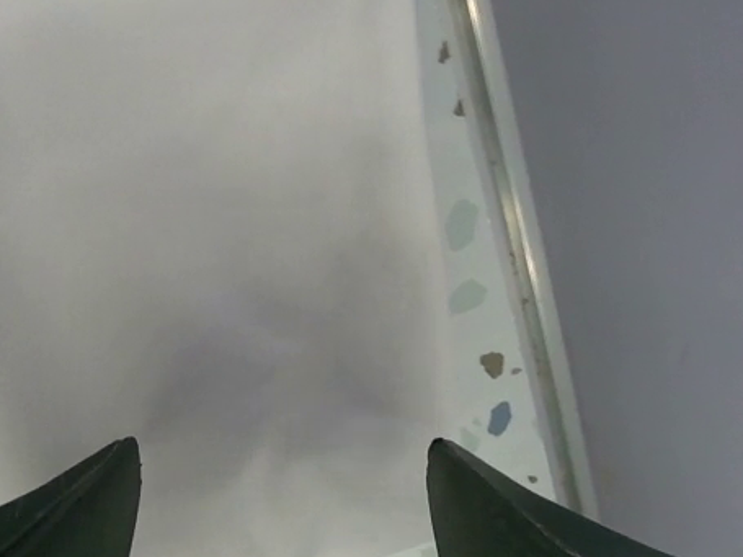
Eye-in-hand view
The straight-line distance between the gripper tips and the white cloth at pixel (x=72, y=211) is 8 centimeters.
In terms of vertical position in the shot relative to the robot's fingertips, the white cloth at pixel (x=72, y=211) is further up.
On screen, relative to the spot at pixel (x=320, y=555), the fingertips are higher.
